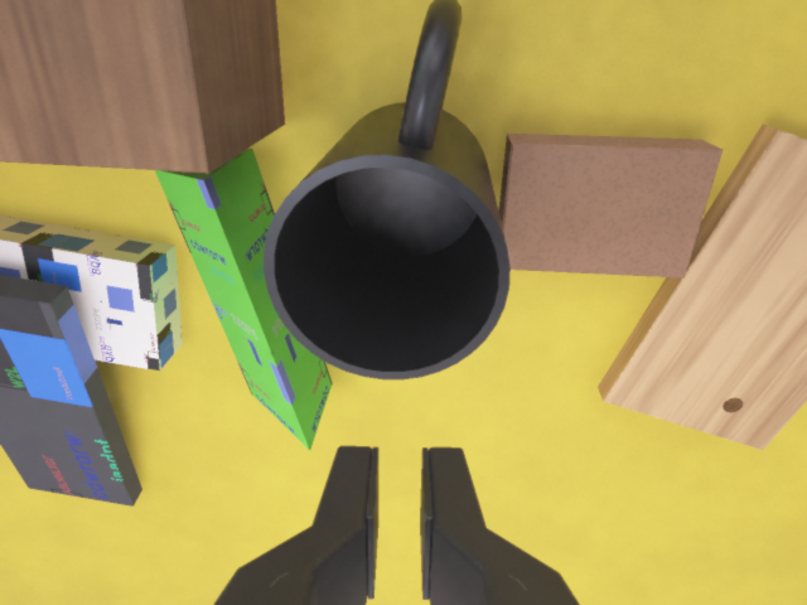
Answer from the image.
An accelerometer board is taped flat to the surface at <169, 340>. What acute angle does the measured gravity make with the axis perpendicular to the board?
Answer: 90°.
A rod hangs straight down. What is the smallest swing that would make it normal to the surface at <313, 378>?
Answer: 90°.
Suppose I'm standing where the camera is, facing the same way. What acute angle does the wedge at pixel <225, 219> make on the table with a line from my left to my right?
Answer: 78°.
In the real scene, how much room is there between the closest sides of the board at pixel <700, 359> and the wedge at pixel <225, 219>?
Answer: 5.4 in.
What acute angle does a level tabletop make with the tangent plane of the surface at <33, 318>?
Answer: 11°.
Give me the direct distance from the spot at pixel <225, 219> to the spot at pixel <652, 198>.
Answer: 6.3 in.
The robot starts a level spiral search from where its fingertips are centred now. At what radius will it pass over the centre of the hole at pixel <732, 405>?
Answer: 6.5 in.
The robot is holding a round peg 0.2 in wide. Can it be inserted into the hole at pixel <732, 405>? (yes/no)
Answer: Yes.
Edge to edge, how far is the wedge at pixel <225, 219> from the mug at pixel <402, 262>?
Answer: 1.1 in.
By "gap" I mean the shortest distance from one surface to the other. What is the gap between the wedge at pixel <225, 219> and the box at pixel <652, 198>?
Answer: 3.7 in.
